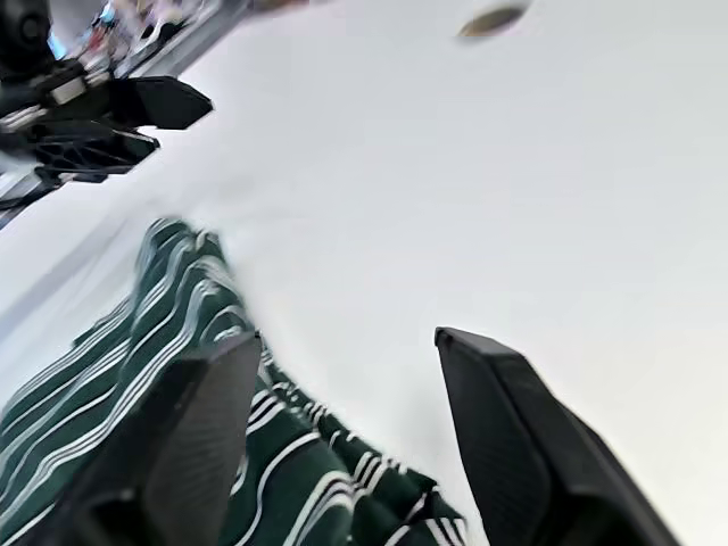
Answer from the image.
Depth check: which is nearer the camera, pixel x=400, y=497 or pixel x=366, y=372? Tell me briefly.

That's pixel x=400, y=497.

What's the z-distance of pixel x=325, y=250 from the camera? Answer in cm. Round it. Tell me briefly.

Somewhere near 23 cm.

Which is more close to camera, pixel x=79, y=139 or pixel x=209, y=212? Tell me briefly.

It's pixel x=79, y=139.

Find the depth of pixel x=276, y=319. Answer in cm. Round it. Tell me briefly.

It's roughly 21 cm from the lens.

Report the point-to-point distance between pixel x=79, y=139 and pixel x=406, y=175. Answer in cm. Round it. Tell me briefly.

Somewhere around 21 cm.

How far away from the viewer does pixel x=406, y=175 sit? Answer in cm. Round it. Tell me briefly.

Roughly 24 cm.

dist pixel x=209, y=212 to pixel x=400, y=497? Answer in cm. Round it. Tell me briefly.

Estimated: 29 cm.

